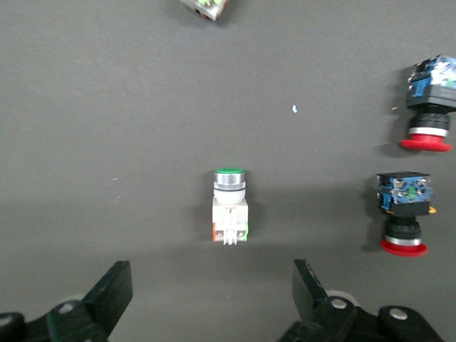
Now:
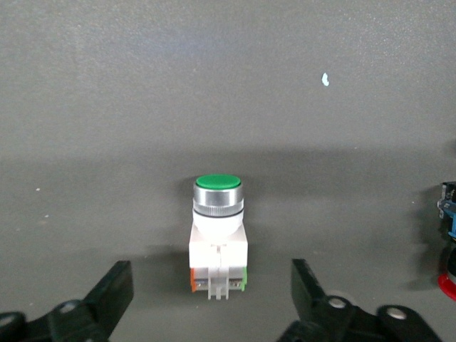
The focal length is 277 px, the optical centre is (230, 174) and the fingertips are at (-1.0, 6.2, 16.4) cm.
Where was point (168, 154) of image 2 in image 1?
[197, 155]
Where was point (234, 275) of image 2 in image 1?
[240, 228]
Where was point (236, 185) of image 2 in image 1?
[240, 172]
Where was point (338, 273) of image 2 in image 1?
[311, 239]
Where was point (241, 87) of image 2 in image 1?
[243, 114]
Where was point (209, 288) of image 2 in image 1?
[224, 238]
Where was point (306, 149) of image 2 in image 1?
[285, 152]
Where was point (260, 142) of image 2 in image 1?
[255, 148]
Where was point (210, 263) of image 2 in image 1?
[225, 220]
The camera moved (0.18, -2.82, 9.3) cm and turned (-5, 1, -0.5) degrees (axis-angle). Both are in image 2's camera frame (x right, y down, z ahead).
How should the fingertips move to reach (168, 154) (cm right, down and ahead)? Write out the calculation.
Match in image 1: (197, 155)
Lens distortion: small
With the camera's turn undone = (197, 155) rotated by (5, -1, 0.5) degrees = (192, 130)
Parallax in x = 192 - 168 = 24 px
Pixels from centre = 192 - 230 = -38 px
Depth = (focal length · move right - pixels from centre · move ahead) / parallax = (277 · 0.18 - (-38) · 9.3) / 24 = (49.86 - (-353.4)) / 24 = 403.26 / 24 = 16.8 cm
Right of the camera = (x - centre x) · depth / focal length = (168 - 230) · 16.8 / 277 = -3.8 cm
Down from the camera = (y - centre y) · depth / focal length = (154 - 174) · 16.8 / 277 = -1.2 cm
Offset = (right, down, depth) - fingertips = (-3.8, -1.2, 16.8) - (-1.0, 6.2, 16.4) = (-2.8, -7.4, 0.4) cm
Would closing now pinch that exact spot? no
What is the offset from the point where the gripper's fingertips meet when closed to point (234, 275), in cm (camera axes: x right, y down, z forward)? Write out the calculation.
Match in image 1: (240, 228)
Lens distortion: small
With the camera's turn undone = (240, 228) rotated by (5, -1, 0.5) degrees = (235, 203)
Parallax in y = 203 - 275 = -72 px
Pixels from centre = 203 - 174 = 29 px
Depth = (focal length · move down - pixels from centre · move ahead) / parallax = (277 · (-2.82) - 29 · 9.3) / (-72) = (-781.14 - 269.7) / (-72) = -1050.84 / (-72) = 14.6 cm
Right of the camera = (x - centre x) · depth / focal length = (234 - 230) · 14.6 / 277 = 0.2 cm
Down from the camera = (y - centre y) · depth / focal length = (275 - 174) · 14.6 / 277 = 5.3 cm
Offset = (right, down, depth) - fingertips = (0.2, 5.3, 14.6) - (-1.0, 6.2, 16.4) = (1.2, -0.9, -1.8) cm
Would closing now pinch that exact spot? yes
